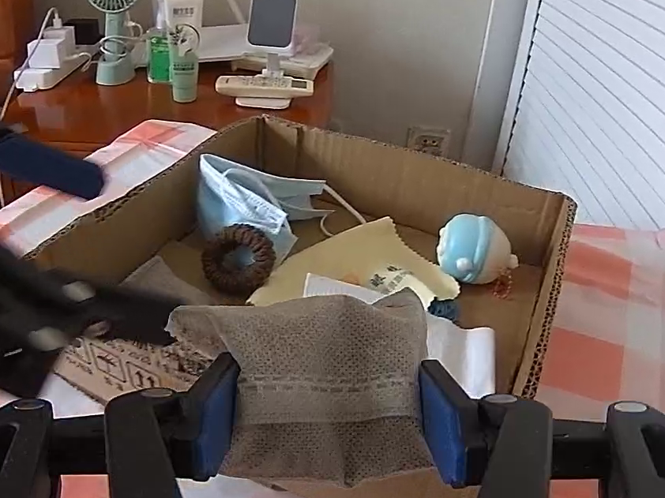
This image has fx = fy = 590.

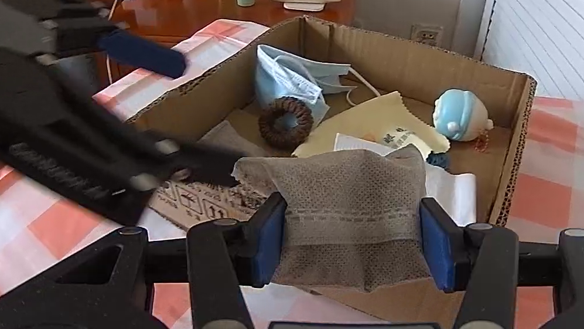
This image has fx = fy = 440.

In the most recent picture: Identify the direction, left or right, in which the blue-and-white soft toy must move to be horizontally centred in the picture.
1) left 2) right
1
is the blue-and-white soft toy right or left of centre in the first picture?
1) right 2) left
1
